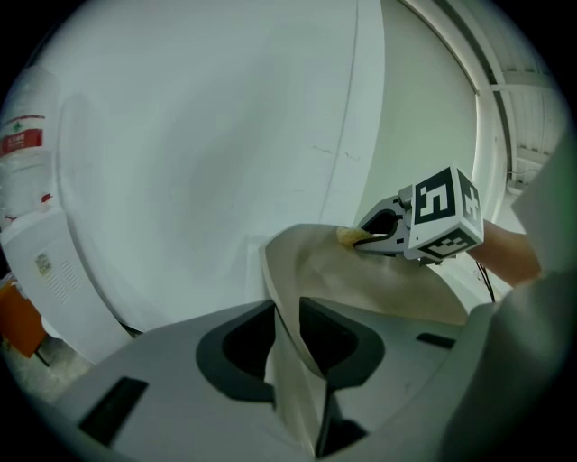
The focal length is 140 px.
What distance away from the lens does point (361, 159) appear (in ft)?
0.880

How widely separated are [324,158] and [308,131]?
63mm

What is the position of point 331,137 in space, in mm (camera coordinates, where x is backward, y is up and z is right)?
(-243, 194, 88)

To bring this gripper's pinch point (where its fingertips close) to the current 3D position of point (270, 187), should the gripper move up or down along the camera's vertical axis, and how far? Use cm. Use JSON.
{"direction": "up", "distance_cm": 14.3}

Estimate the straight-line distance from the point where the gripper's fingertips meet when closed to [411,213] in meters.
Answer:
0.170

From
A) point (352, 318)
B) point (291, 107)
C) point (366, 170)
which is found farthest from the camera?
point (366, 170)

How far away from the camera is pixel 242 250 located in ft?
1.020

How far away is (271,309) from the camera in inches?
3.69

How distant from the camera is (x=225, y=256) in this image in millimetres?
310

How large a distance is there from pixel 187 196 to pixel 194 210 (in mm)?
34

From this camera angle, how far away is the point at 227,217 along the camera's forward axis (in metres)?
0.276

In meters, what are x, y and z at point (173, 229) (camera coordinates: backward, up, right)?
(-0.262, 0.004, -0.268)

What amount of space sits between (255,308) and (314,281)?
0.169 metres

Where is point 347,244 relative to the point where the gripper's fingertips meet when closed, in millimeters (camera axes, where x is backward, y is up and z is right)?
(-138, 29, 105)

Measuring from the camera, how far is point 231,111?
194mm

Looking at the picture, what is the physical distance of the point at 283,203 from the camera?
28.5cm

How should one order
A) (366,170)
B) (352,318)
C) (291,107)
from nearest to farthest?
(352,318) → (291,107) → (366,170)

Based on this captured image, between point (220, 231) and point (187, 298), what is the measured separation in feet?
0.901

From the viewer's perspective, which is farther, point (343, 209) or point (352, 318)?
point (343, 209)

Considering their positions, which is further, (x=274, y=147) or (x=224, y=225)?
(x=224, y=225)

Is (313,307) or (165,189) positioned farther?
(165,189)

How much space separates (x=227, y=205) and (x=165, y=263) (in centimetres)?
25.5

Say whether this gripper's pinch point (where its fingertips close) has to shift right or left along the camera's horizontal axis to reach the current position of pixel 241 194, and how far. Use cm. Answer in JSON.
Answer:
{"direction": "left", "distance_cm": 10.4}

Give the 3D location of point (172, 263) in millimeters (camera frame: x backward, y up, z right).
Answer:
(-293, -85, -309)

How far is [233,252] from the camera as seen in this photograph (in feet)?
1.016

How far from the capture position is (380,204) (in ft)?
0.686

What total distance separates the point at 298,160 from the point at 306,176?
0.119 feet
